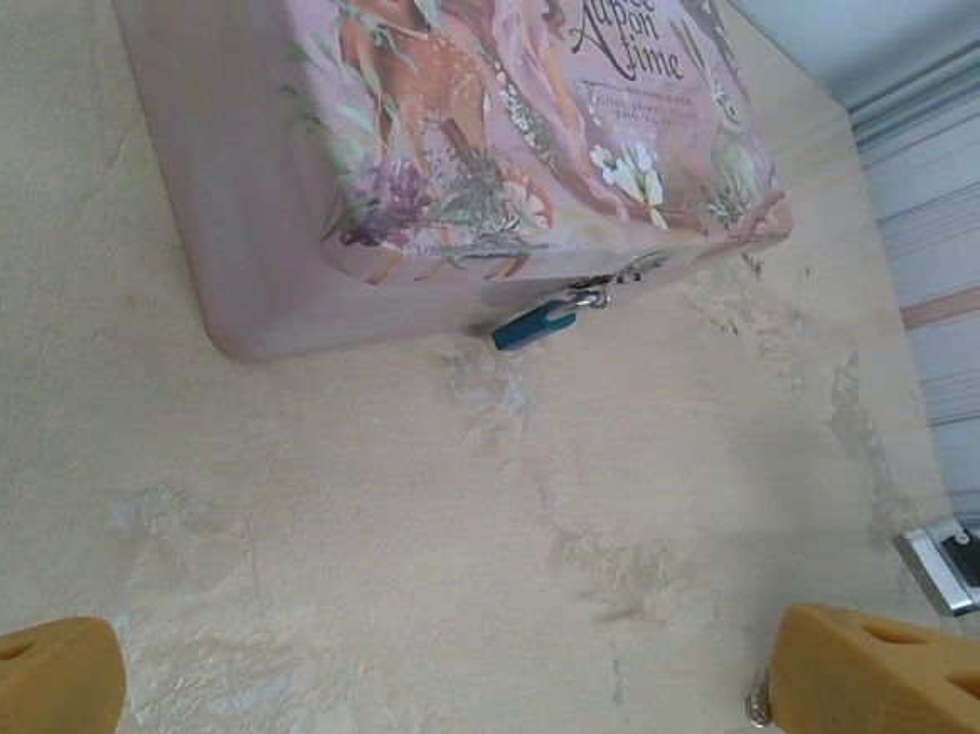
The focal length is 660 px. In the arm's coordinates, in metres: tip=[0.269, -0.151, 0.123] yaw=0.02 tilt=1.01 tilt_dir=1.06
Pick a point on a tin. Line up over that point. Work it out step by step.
Tin: pixel (408, 152)
Where the gripper would land: (182, 641)
Error right in the image ≈ 0.005 m
Error up in the image ≈ 0.103 m
Image right, in the arm's axes = (cos(yaw), sin(yaw)) = (cos(0.02), sin(0.02)) = (1.000, 0.020)
Image up, in the arm's axes = (-sin(yaw), cos(yaw)) = (-0.020, 1.000)
Move = error right × image right + error up × image up = 0.005 × (1.000, 0.020) + 0.103 × (-0.020, 1.000) = (0.003, 0.103) m
Goal = tip + move = (0.269, -0.151) + (0.003, 0.103) = (0.272, -0.048) m
Length of the move = √(0.003² + 0.103²) = 0.103 m
Lined up already (within 0.02 m)? 0.103 ≥ 0.02, so no
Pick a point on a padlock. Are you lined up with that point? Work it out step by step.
Padlock: pixel (537, 324)
Where the gripper would land: (182, 641)
Error right in the image ≈ 0.104 m
Error up in the image ≈ 0.113 m
Image right, in the arm's axes = (cos(yaw), sin(yaw)) = (cos(0.02), sin(0.02)) = (1.000, 0.020)
Image up, in the arm's axes = (-sin(yaw), cos(yaw)) = (-0.020, 1.000)
Move = error right × image right + error up × image up = 0.104 × (1.000, 0.020) + 0.113 × (-0.020, 1.000) = (0.102, 0.115) m
Goal = tip + move = (0.269, -0.151) + (0.102, 0.115) = (0.371, -0.036) m
Length of the move = √(0.102² + 0.115²) = 0.154 m
Lined up (within 0.02 m)? 0.154 ≥ 0.02, so no
